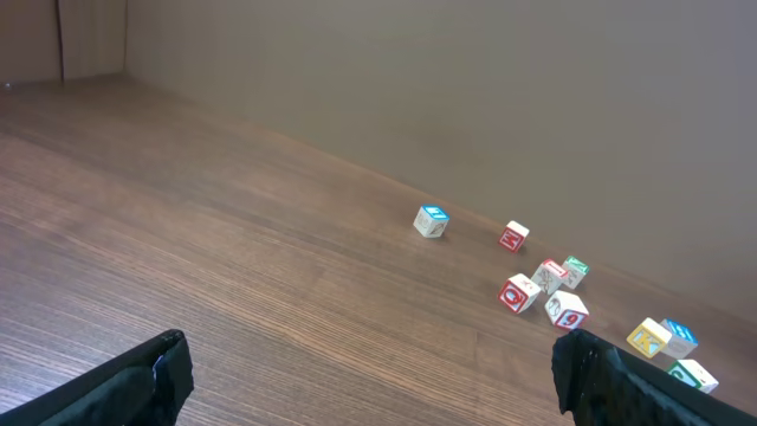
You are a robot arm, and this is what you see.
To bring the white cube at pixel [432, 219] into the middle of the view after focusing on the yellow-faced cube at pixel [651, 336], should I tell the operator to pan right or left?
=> left
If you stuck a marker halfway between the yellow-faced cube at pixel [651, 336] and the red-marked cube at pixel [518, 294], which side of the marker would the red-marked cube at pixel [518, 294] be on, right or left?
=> left
